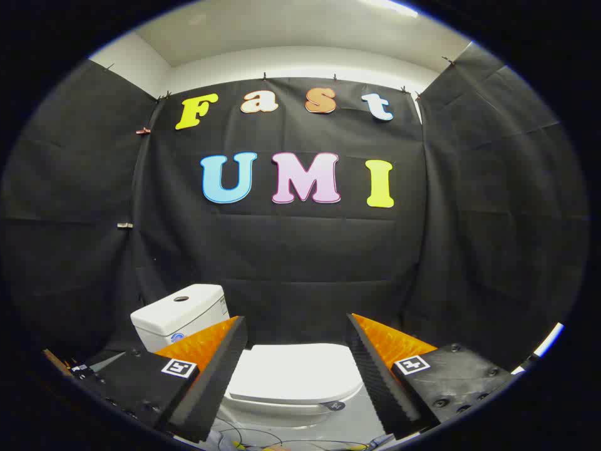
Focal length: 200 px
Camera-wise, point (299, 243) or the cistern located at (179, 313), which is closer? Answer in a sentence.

The cistern located at (179, 313) is nearer the lens.

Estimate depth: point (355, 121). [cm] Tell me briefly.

About 106.4 centimeters from the camera.

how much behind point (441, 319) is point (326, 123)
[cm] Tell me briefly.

About 33.4 centimeters.

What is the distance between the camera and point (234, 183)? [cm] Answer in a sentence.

It's about 96.1 centimeters away.

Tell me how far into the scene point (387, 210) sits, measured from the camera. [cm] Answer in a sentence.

The depth is 96.0 centimeters.

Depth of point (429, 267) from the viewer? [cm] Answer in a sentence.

I'd say 87.6 centimeters.

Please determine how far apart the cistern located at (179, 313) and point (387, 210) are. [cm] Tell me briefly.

Best guess: 97.4 centimeters.

